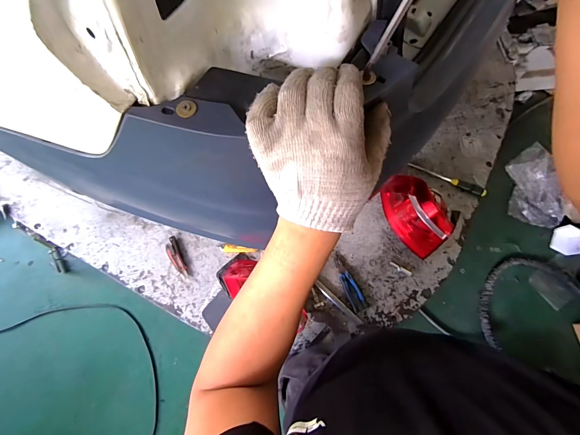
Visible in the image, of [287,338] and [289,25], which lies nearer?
[289,25]

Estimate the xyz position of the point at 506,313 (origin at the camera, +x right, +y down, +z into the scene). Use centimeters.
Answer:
(105.0, 46.5, 142.0)

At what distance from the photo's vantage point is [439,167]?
113.1cm

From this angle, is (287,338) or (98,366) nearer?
(287,338)

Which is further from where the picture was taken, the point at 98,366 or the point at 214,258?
the point at 98,366

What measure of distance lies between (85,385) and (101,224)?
2.782 ft

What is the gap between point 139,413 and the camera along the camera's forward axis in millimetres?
1296

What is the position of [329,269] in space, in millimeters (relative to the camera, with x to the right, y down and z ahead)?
(136, 177, 1005)

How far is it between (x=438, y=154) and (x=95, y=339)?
1773 mm

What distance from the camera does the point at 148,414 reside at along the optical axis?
129.5 cm

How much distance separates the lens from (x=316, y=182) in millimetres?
254

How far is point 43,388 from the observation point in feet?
4.34

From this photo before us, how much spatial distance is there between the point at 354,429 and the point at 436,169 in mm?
1084

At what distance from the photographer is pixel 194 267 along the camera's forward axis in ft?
3.29

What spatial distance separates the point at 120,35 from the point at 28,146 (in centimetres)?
37.4

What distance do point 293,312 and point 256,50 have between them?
0.29 metres

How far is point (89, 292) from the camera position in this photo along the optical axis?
146.8 centimetres

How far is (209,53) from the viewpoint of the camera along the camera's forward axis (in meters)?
0.30

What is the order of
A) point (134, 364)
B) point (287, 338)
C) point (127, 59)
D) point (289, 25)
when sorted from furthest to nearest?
point (134, 364) → point (287, 338) → point (289, 25) → point (127, 59)

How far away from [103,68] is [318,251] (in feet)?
0.82

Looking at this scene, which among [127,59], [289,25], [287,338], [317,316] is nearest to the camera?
[127,59]

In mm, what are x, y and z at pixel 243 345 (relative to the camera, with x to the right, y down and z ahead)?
(-52, 142, 324)

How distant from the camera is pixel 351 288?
97.5 centimetres
